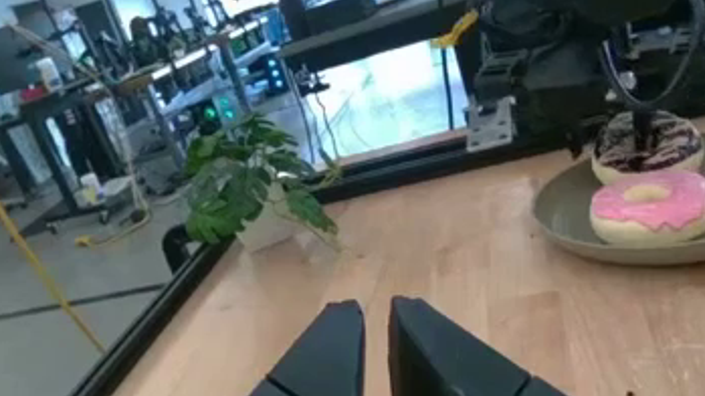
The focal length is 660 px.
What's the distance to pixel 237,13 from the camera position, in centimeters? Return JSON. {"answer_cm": 465.2}
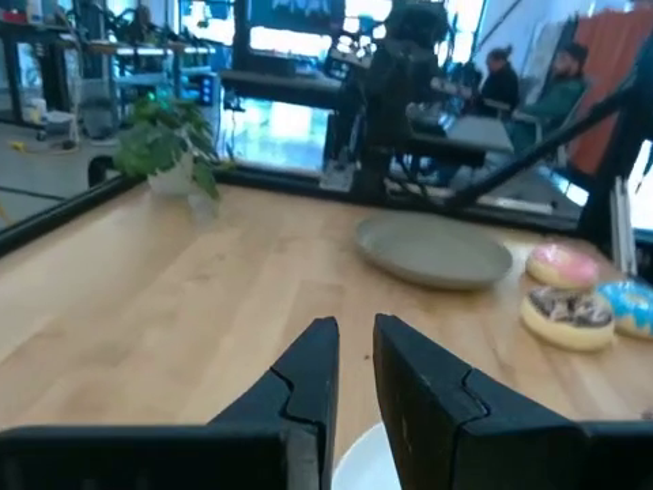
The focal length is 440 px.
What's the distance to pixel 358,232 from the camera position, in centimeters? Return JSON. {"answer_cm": 56.1}
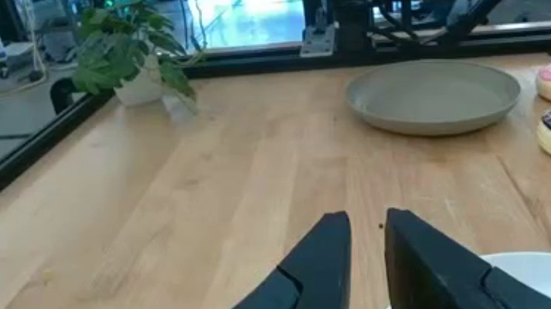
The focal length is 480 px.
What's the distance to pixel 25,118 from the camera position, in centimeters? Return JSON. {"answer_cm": 303.5}
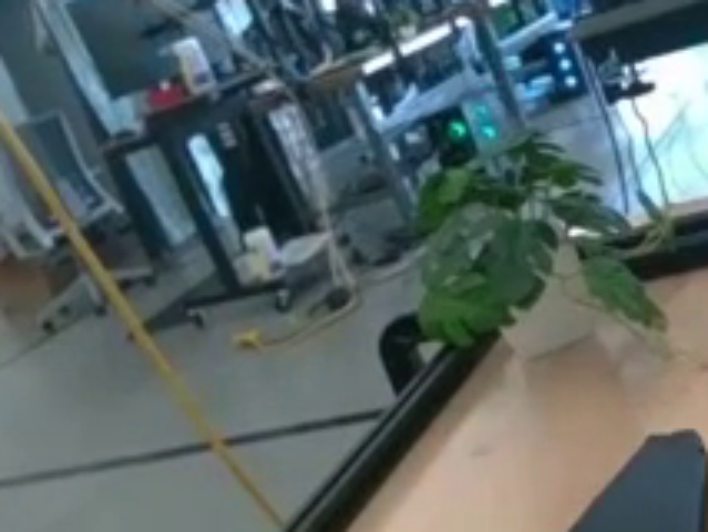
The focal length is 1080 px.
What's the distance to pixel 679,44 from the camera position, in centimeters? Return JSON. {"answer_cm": 118.2}
